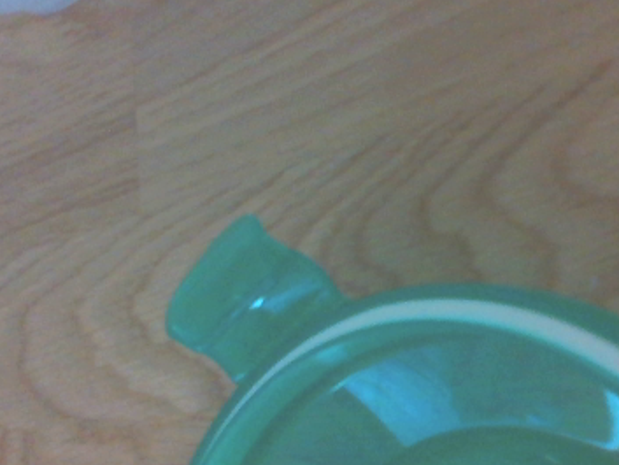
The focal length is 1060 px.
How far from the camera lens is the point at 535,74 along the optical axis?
0.619ft

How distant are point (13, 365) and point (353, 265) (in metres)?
0.132

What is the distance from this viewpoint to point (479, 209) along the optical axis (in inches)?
7.66

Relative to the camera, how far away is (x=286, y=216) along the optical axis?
23.0 centimetres

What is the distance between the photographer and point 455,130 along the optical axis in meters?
0.200

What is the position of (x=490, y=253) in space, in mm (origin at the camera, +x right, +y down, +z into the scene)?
(33, 4, 192)

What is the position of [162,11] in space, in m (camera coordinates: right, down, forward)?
(-0.036, -0.054, 0.265)

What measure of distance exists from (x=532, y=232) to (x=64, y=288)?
0.484 ft

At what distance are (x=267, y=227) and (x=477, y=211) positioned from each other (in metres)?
0.056

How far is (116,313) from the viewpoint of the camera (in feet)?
0.890

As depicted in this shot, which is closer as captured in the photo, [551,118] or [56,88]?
[551,118]

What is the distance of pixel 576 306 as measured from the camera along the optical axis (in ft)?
0.579

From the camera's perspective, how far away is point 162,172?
0.858ft

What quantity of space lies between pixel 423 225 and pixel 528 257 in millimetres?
25

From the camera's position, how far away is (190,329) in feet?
0.802

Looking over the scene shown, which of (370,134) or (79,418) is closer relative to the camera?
(370,134)

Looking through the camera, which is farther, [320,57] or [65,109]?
[65,109]

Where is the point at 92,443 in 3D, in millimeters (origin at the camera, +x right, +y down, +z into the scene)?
(-56, 55, 275)

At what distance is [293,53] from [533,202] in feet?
0.232

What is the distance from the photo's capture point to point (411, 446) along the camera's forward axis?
196 millimetres

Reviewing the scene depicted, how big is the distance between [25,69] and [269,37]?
0.101m
